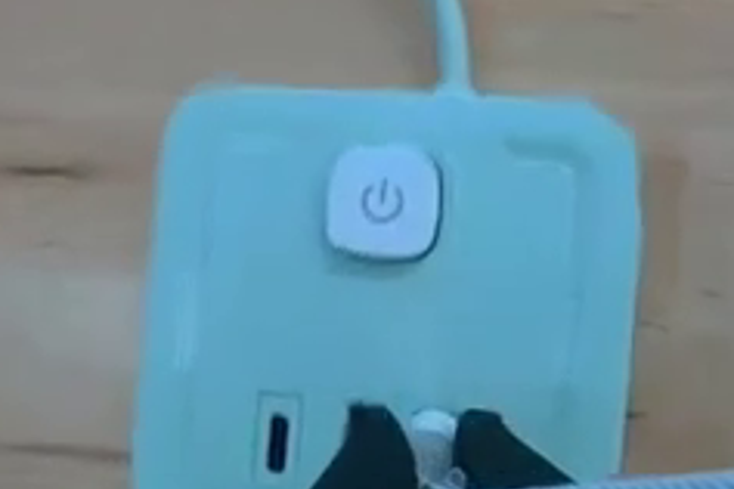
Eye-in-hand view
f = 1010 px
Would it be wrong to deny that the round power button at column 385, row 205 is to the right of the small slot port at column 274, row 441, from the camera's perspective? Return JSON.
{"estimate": "yes"}
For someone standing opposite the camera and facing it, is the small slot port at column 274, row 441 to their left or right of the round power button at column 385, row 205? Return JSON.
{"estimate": "right"}
